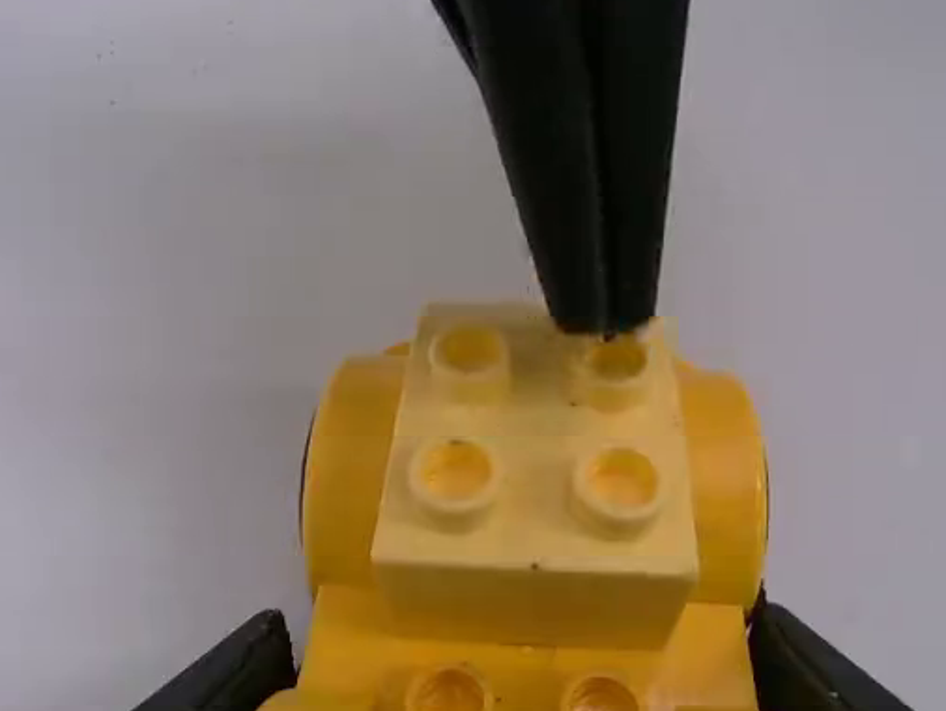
What two moves in the plane at right angles to the fingers would put the TCP in line with the yellow block at <539, 524> (inches)? Positive means left and down. -0.1, -1.1
